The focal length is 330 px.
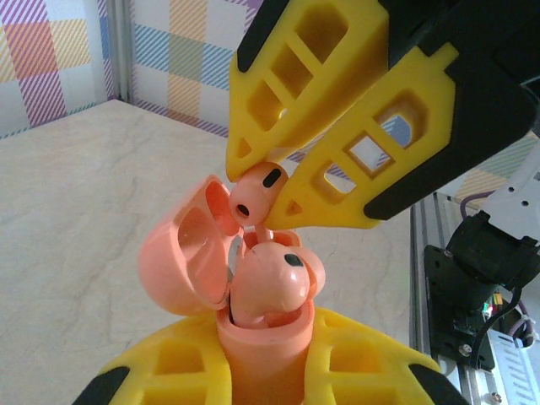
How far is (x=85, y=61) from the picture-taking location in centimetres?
71.0

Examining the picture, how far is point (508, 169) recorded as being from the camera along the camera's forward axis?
25.35 inches

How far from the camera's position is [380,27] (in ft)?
0.229

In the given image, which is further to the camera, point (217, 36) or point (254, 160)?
point (217, 36)

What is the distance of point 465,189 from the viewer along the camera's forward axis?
2.261 feet

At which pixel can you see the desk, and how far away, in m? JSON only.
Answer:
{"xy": [76, 194], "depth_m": 0.489}

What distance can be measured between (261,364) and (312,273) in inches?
0.87

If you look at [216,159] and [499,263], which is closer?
[499,263]

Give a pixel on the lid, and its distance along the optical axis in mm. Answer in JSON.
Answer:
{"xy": [181, 261], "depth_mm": 65}

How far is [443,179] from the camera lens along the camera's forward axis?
69mm

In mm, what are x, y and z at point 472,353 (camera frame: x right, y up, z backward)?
(241, -174, -381)

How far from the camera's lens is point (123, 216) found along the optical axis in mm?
471

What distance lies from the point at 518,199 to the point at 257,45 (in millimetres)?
368

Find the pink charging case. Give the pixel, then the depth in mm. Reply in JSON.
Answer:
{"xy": [268, 339], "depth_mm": 62}

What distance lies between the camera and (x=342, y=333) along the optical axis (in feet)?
0.232

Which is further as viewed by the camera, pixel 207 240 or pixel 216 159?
pixel 216 159

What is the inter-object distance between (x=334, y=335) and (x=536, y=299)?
0.597 metres

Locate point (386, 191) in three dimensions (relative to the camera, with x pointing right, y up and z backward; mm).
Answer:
(28, 3, -75)

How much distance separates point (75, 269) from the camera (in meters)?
0.383

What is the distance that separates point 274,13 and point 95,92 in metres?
0.824
